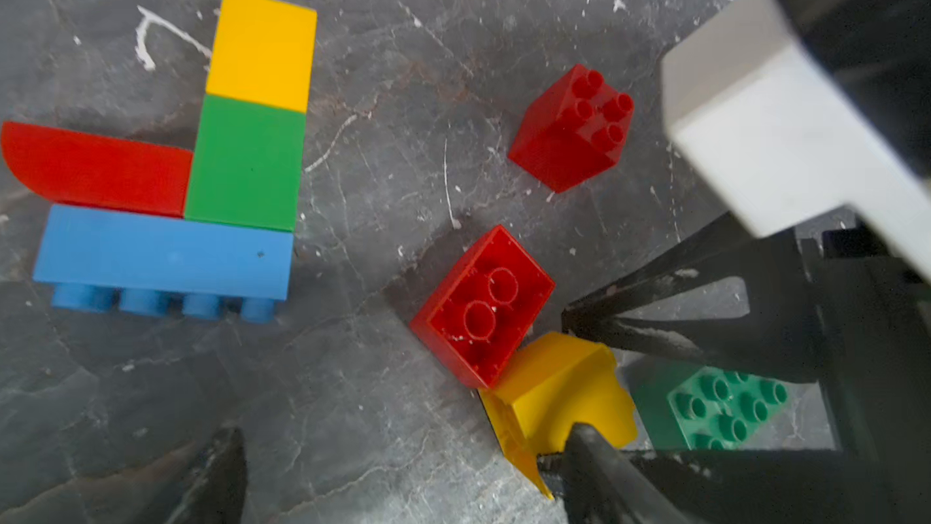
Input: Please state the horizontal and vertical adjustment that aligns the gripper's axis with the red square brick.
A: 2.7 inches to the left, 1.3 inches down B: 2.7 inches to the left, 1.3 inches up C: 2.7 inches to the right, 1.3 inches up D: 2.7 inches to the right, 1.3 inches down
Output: C
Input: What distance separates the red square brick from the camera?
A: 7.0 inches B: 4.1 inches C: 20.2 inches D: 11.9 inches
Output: A
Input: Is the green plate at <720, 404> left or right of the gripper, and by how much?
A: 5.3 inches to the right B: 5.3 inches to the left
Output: A
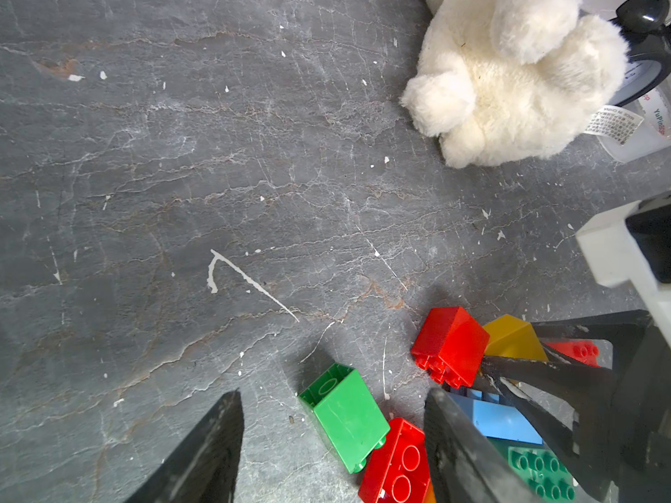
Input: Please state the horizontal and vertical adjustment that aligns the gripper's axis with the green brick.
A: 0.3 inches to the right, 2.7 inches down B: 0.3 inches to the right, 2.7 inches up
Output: A
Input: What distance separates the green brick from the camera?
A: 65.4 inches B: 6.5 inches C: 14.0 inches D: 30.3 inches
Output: B
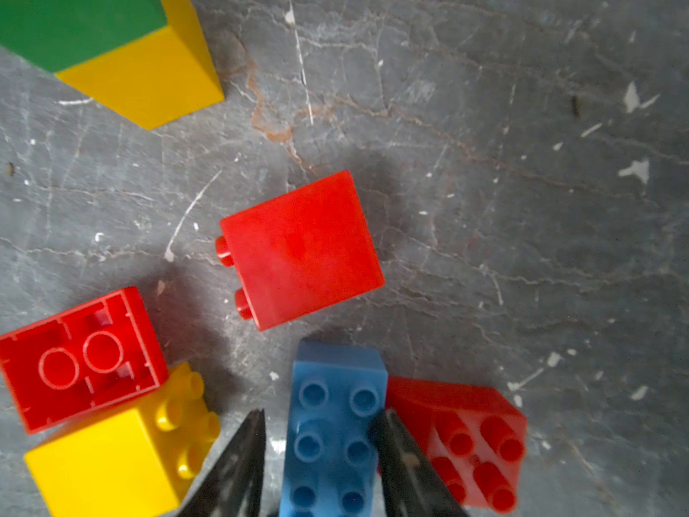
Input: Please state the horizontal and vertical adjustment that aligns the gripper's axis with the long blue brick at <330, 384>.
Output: 0.0 inches to the right, 0.5 inches up
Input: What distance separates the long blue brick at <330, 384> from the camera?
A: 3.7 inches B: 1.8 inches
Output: A
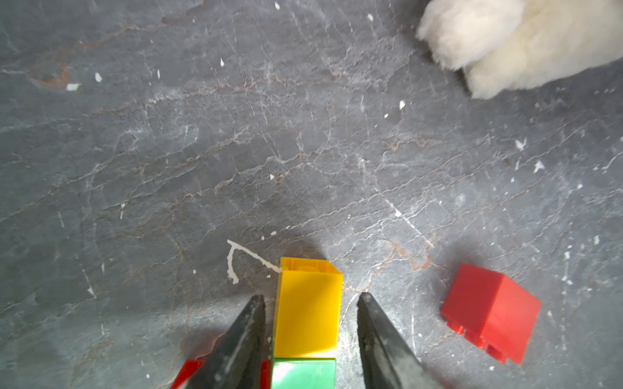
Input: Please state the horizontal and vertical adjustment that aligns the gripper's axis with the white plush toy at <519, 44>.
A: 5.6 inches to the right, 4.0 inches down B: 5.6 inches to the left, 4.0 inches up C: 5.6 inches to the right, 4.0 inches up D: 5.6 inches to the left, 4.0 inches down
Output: C
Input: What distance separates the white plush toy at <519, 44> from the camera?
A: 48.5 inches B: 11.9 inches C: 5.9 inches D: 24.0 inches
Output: C
